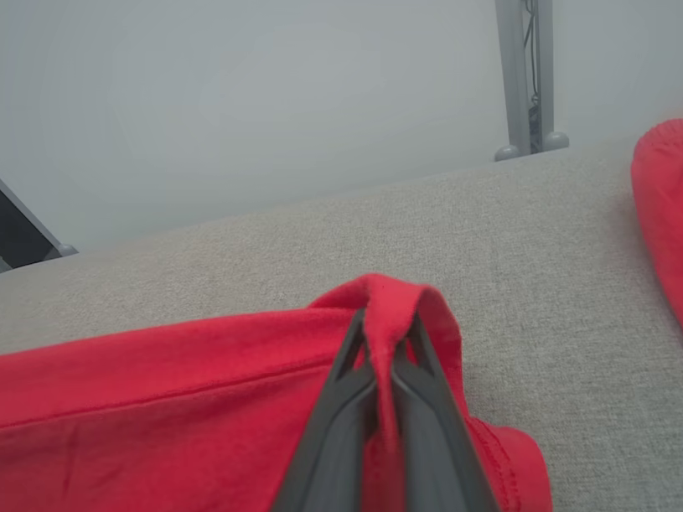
distance camera point column 554, row 24
Round it. Answer: about 0.53 metres
Is the gap between the camera and point column 351, row 215 smaller than 0.29 metres? Answer: nope
i need the depth for point column 204, row 73
Round it. Answer: about 0.66 metres
does point column 71, row 67 sit further than 0.31 metres away from the lens Answer: yep
Say how far point column 71, row 67 is from point column 651, row 80. Round it. Answer: about 0.86 metres
What's the distance to point column 651, row 80 from the camera position? Round it. Answer: about 0.55 metres
What's the distance from my viewpoint to point column 471, row 131? Round it. Answer: about 0.64 metres
